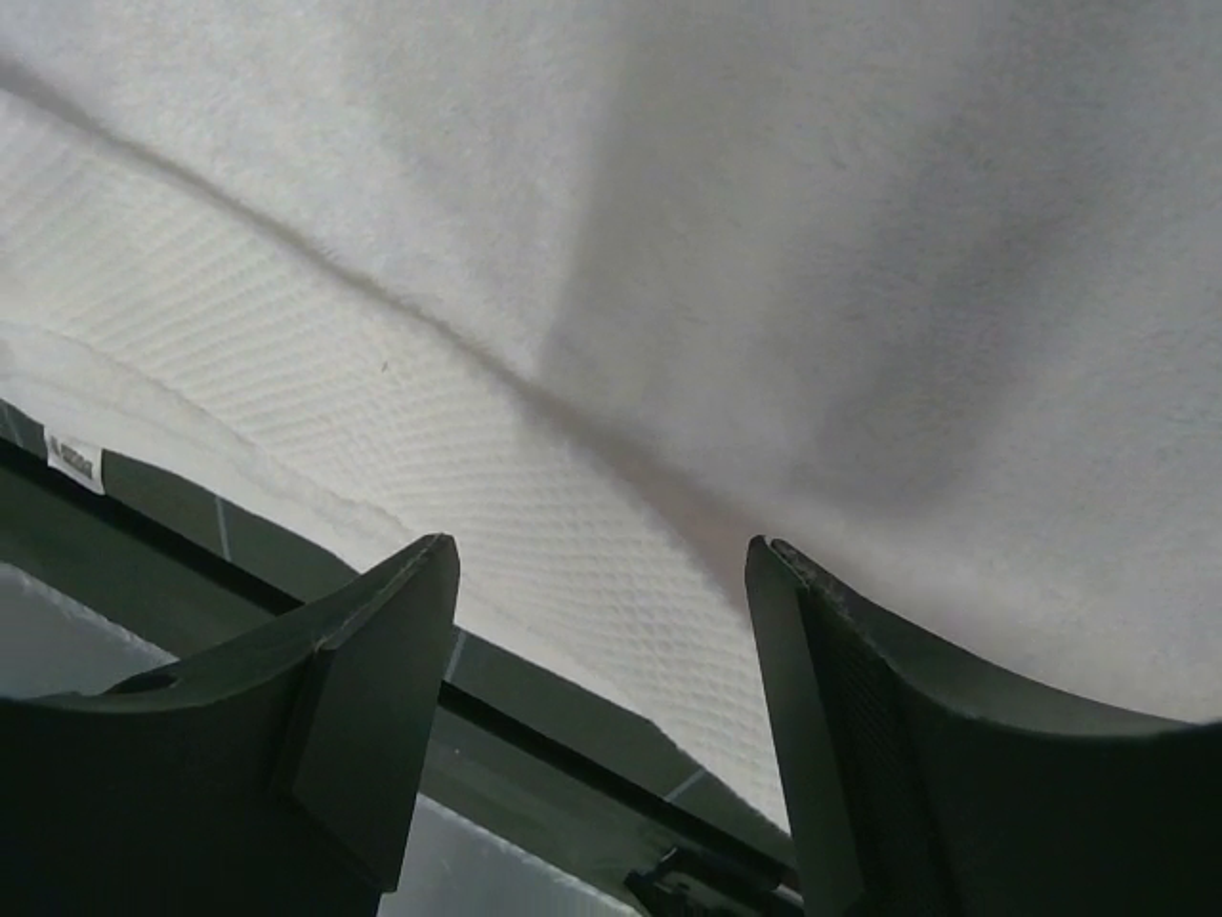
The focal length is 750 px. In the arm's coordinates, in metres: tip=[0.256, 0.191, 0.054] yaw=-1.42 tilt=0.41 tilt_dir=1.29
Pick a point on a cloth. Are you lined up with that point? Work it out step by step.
Cloth: pixel (600, 291)
Spot straight below the gripper: (647, 462)
Offset right in the picture: about -0.011 m
Offset up in the picture: about 0.041 m
Picture right, in the arm's axes = (cos(yaw), sin(yaw)) = (cos(-1.42), sin(-1.42)) = (0.150, -0.989)
Picture up, in the arm's axes = (-sin(yaw), cos(yaw)) = (0.989, 0.150)
Move = offset right * picture right + offset up * picture up = -0.011 * (0.150, -0.989) + 0.041 * (0.989, 0.150) = (0.039, 0.017) m
Target = tip + move = (0.256, 0.191) + (0.039, 0.017) = (0.295, 0.208) m
Length of the move = sqrt(0.039^2 + 0.017^2) = 0.043 m
Lined up (within 0.02 m)? 0.043 >= 0.02, so no
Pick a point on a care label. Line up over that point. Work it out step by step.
Care label: pixel (79, 459)
Spot straight below the gripper: (647, 462)
Offset right in the picture: about -0.249 m
Offset up in the picture: about -0.091 m
Picture right, in the arm's axes = (cos(yaw), sin(yaw)) = (cos(-1.42), sin(-1.42)) = (0.150, -0.989)
Picture up, in the arm's axes = (-sin(yaw), cos(yaw)) = (0.989, 0.150)
Move = offset right * picture right + offset up * picture up = -0.249 * (0.150, -0.989) + (-0.091) * (0.989, 0.150) = (-0.127, 0.233) m
Target = tip + move = (0.256, 0.191) + (-0.127, 0.233) = (0.129, 0.424) m
Length of the move = sqrt((-0.127)^2 + 0.233^2) = 0.265 m
Already lined up (within 0.02 m)? 0.265 >= 0.02, so no
